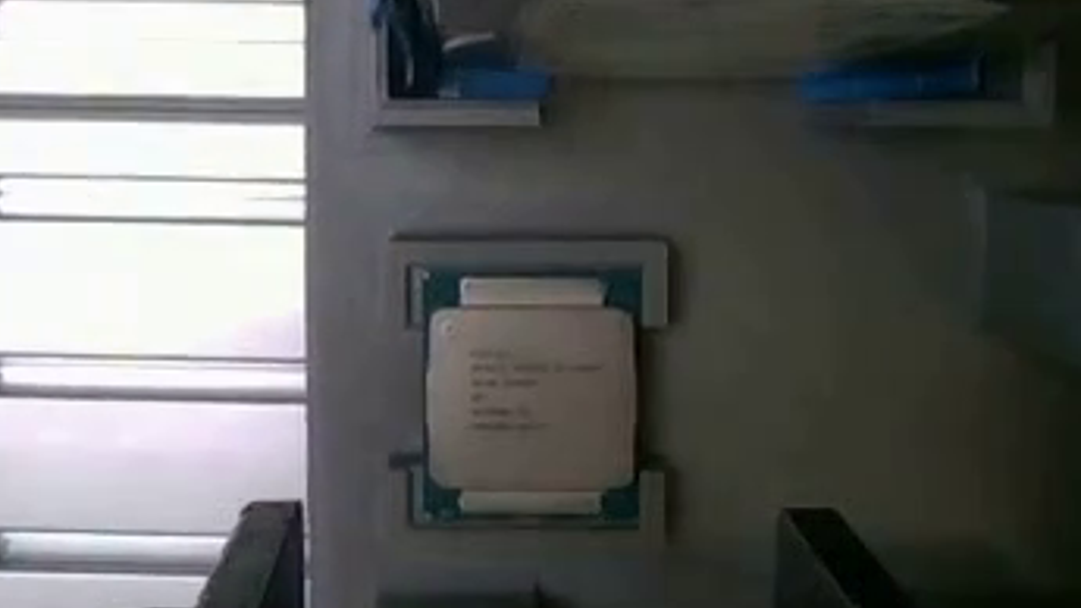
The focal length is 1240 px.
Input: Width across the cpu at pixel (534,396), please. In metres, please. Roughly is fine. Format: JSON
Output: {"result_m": 0.04}
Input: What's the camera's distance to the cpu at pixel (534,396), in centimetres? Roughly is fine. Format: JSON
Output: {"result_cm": 25}
